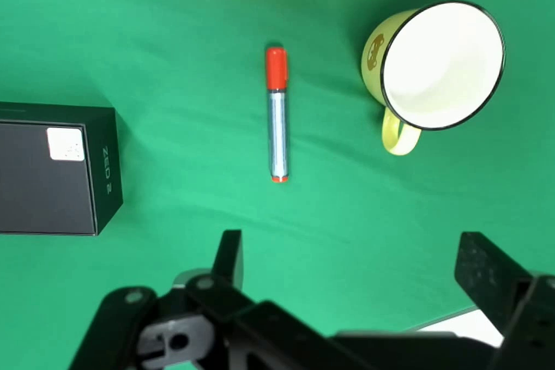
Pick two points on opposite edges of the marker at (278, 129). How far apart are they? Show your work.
True size ≈ 12.8 cm
Edges: (276, 47), (280, 182)
Apparent size = sqrt((280 - 276)^2 + (182 - 47)^2) = 135 px
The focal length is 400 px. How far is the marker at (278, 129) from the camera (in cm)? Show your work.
Distance = focal length * true size / apparent size = 400 * 12.8 / 135 = 37.9 cm
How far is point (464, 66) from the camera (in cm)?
34.6
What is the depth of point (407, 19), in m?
0.289
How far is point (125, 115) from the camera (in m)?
0.386
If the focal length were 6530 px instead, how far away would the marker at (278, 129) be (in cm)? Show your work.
Distance = focal length * true size / apparent size = 6530 * 12.8 / 135 = 619.1 cm
